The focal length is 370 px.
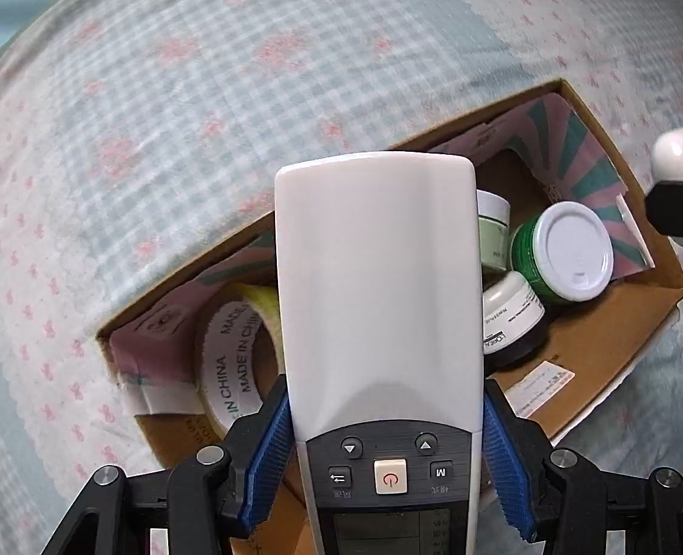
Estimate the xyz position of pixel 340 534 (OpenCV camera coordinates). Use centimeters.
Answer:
(-0.2, 7.3, 9.0)

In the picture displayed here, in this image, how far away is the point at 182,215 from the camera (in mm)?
276

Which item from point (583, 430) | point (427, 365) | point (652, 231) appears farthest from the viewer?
point (583, 430)

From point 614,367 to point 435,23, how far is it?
33.9 cm

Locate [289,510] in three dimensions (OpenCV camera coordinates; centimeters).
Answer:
(-3.9, 15.4, 21.4)

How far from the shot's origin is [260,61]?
29.5cm

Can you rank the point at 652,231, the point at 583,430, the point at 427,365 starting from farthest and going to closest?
the point at 583,430 → the point at 652,231 → the point at 427,365

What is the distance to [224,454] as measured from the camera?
0.248ft

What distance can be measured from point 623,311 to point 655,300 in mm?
25

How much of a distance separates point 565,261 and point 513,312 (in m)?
0.05

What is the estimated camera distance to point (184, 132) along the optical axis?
0.29m

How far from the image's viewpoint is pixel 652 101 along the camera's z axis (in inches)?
11.69

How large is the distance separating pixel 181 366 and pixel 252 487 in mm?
179

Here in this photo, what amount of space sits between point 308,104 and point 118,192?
0.585 feet

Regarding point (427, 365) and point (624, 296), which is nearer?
point (427, 365)

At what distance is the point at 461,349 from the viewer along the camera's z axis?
0.304 ft

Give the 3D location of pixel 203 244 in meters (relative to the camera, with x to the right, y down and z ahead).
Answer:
(-0.105, -0.026, 0.271)

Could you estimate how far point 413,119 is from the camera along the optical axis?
0.28m

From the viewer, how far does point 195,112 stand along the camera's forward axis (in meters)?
0.29

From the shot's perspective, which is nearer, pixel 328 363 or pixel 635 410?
pixel 328 363

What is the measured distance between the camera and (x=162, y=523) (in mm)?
62

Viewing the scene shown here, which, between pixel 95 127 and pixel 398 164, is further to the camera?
pixel 95 127

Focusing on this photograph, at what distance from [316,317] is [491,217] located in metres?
0.15
